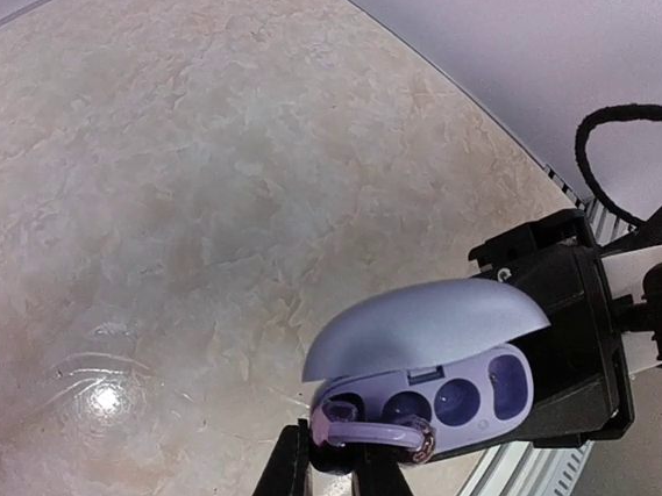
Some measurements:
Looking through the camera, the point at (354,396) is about 9.7 cm away.
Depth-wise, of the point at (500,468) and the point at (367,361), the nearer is the point at (367,361).
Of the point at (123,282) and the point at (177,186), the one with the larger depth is the point at (177,186).
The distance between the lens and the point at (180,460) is 25.2 cm.
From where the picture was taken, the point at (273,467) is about 7.5 cm away.
